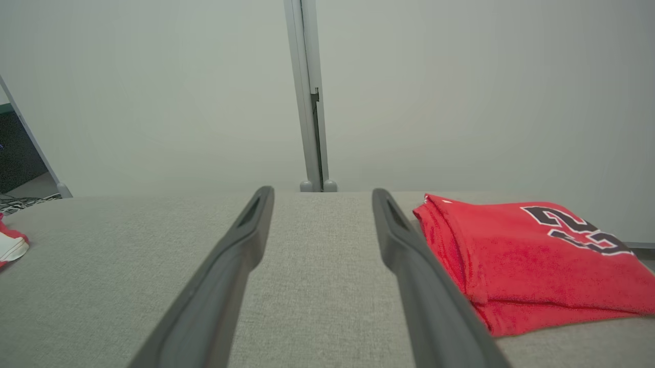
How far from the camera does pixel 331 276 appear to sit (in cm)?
25.7

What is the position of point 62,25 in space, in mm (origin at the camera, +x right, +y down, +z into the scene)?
(-699, -411, 615)

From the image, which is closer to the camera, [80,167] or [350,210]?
[350,210]

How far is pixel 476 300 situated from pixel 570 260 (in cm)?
11.1

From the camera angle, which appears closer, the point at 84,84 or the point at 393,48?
the point at 393,48

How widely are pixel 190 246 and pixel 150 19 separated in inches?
23.37

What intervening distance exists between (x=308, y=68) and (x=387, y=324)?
552mm

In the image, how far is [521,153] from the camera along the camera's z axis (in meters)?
0.59

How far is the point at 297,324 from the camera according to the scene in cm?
21.3

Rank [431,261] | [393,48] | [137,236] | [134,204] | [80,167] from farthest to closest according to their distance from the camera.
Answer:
[80,167]
[393,48]
[134,204]
[137,236]
[431,261]

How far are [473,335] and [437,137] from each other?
62.4 cm

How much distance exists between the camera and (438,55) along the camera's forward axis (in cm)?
52.7

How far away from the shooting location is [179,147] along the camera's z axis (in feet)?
2.43

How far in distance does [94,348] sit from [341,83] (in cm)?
58.8

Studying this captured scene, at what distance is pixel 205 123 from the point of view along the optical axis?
68.8 centimetres

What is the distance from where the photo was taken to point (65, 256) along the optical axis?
1.040 feet

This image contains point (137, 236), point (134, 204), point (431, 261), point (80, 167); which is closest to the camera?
point (431, 261)

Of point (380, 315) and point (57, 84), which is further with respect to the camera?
point (57, 84)

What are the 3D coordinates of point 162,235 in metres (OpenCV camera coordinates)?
(-0.227, 0.077, 0.343)

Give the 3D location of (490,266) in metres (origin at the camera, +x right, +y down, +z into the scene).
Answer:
(0.152, 0.079, 0.225)

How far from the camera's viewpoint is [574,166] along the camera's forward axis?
58.3cm

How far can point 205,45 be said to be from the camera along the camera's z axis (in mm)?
589

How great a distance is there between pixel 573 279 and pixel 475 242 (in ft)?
0.28
